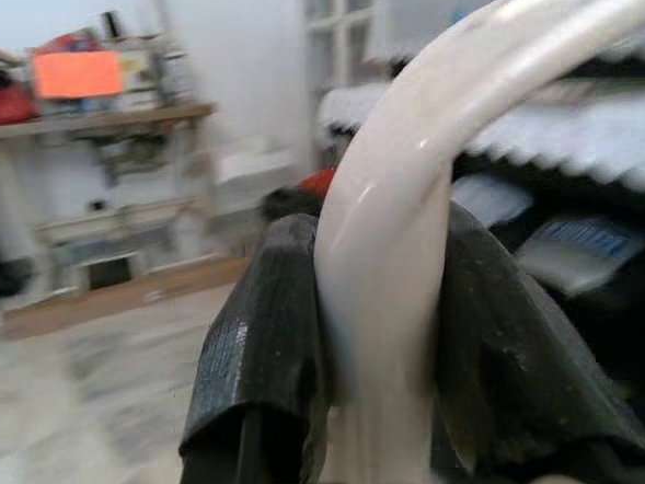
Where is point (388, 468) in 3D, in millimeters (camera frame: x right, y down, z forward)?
(12, 40, 80)

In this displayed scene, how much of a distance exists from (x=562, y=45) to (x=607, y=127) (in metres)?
0.837

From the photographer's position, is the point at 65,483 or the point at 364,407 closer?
the point at 364,407

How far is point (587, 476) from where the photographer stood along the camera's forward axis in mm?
79

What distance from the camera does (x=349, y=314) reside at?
6.7cm

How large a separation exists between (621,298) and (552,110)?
0.370m

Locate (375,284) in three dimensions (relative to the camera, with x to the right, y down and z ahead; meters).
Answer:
(0.008, 0.006, 0.064)

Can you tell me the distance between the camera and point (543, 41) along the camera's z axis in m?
0.094

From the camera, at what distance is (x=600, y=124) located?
788 millimetres

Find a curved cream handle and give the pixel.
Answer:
(403, 195)

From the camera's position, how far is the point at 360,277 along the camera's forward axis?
64mm

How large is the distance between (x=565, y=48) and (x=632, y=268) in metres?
0.900

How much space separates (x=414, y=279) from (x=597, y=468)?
0.051 m

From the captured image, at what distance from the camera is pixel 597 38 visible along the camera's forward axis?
9.3 centimetres

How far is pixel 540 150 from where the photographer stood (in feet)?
2.878

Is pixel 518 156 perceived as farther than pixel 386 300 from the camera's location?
Yes

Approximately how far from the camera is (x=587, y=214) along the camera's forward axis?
91.6 centimetres
